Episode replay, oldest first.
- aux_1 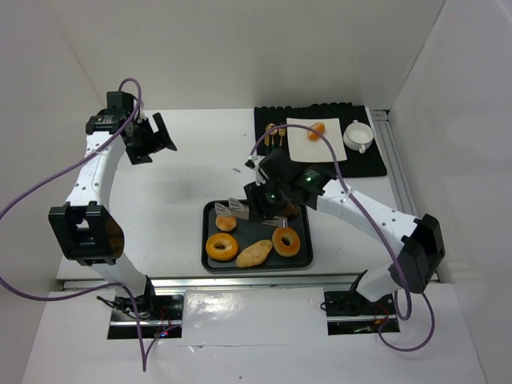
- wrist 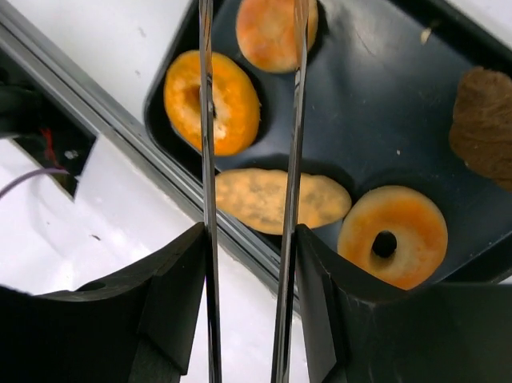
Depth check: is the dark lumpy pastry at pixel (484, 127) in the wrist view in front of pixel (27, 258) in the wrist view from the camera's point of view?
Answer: Yes
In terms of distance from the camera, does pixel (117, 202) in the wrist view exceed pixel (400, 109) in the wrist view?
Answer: Yes
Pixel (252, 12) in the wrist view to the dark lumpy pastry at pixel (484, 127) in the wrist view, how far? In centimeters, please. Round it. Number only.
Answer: 18
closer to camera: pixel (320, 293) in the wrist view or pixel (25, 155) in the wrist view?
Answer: pixel (320, 293) in the wrist view
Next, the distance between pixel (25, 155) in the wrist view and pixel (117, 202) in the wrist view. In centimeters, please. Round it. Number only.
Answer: 17
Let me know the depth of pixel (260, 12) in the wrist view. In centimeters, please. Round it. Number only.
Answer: 23
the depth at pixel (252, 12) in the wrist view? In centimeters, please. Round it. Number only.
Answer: 24
